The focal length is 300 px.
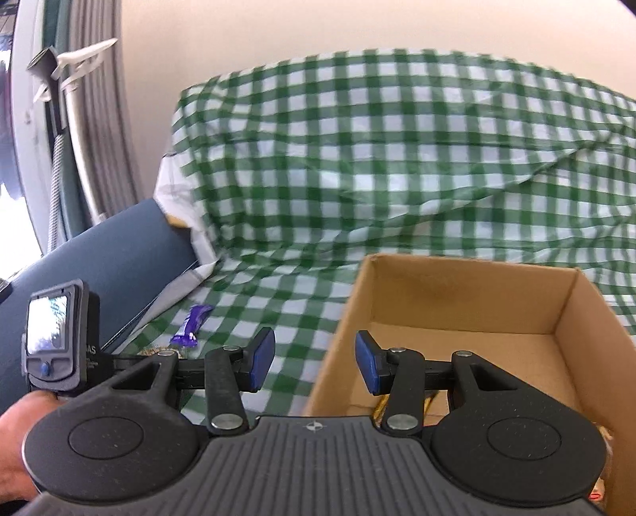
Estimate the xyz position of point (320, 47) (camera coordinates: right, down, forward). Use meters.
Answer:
(0.013, -0.534, 0.579)

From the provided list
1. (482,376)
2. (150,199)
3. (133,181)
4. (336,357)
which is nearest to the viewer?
(482,376)

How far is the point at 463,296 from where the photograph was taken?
320 mm

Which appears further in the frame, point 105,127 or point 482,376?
point 105,127

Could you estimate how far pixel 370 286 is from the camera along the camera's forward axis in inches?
13.20

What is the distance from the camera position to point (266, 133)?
0.515 meters

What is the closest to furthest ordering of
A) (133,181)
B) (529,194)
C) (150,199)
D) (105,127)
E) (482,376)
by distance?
1. (482,376)
2. (529,194)
3. (150,199)
4. (105,127)
5. (133,181)

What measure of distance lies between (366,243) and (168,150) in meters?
0.447

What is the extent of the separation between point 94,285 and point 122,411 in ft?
1.289

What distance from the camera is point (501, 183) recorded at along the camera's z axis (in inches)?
17.05

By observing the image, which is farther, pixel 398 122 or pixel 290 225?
pixel 290 225

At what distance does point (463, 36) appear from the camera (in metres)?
0.471

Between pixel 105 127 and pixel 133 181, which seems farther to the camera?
pixel 133 181

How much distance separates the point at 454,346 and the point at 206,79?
873mm

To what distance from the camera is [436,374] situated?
0.085m

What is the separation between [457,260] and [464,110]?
1.099 ft

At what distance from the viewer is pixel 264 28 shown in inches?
22.89

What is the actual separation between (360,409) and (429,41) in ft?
2.412

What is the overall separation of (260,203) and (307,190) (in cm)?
10.4

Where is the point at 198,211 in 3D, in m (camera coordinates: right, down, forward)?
(-0.224, -0.106, 0.537)

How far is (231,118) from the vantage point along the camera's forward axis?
520mm

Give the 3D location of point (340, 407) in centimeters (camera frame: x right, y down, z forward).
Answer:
(2.1, 12.0, 23.2)

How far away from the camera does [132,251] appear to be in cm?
41.6
